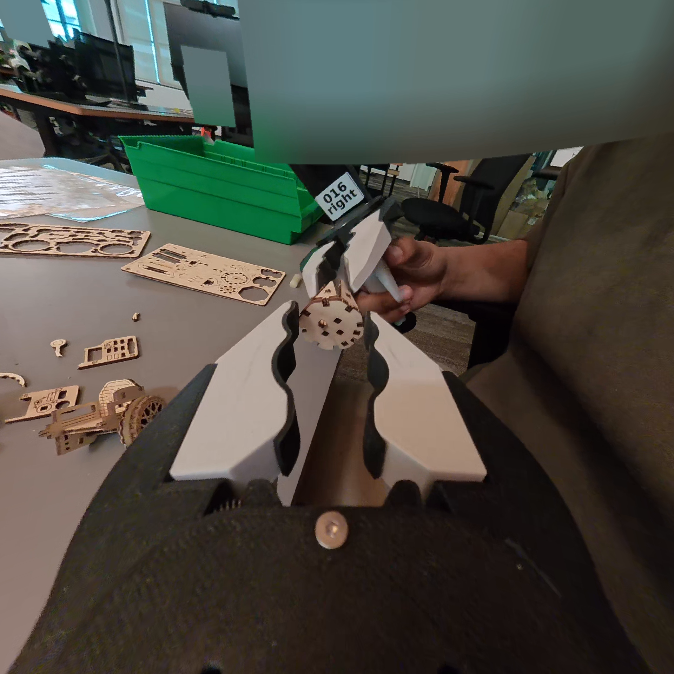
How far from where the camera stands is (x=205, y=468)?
0.06 metres

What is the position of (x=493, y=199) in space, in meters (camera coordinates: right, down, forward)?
(0.929, -0.821, 1.684)

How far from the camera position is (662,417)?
0.11 metres

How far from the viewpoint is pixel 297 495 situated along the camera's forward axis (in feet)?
0.57

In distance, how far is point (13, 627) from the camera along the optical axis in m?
0.11

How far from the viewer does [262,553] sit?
4.7 cm

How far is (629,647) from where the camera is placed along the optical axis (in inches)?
1.63

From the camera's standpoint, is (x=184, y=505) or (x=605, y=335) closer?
(x=184, y=505)

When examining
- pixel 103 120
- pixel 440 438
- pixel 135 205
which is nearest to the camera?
pixel 440 438

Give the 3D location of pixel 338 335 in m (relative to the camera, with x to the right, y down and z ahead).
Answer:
(0.001, -0.001, 0.147)

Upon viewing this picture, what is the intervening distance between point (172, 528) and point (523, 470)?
0.07 metres

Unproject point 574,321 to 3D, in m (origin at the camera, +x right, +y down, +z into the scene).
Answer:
(0.142, -0.010, 0.169)

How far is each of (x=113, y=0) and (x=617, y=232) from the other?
26.754ft

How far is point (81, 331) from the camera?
0.794 ft

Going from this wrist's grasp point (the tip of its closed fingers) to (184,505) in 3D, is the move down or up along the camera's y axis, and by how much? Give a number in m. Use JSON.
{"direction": "down", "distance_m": 0.048}

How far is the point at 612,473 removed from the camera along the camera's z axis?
0.13 meters

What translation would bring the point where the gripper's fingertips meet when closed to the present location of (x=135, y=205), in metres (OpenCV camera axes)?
(-0.350, -0.214, 0.338)

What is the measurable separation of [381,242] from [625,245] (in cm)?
13.4

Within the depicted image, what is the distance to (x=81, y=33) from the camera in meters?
2.10

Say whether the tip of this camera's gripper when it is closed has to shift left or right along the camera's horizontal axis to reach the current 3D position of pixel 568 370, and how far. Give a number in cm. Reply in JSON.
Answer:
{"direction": "right", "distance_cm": 13.4}

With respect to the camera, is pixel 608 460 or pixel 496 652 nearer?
pixel 496 652

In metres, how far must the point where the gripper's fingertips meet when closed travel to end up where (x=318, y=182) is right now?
0.17

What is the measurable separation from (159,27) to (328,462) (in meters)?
7.91

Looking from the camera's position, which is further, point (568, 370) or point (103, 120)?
point (103, 120)

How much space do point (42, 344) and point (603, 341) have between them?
37.8 cm

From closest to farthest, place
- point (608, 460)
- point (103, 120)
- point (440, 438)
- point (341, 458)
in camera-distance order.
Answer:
1. point (440, 438)
2. point (608, 460)
3. point (341, 458)
4. point (103, 120)

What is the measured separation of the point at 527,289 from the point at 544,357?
0.07 m
